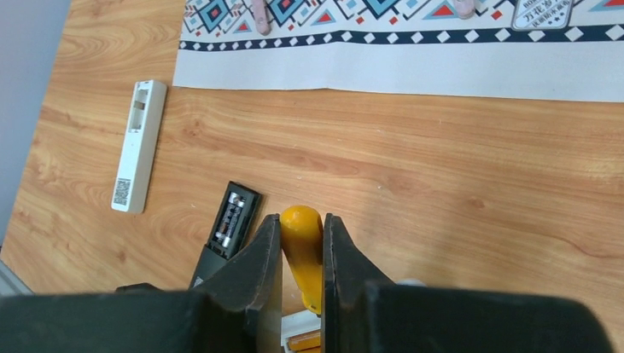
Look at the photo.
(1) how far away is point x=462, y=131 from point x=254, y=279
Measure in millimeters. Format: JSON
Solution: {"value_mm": 195}
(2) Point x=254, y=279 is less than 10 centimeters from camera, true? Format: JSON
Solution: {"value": true}
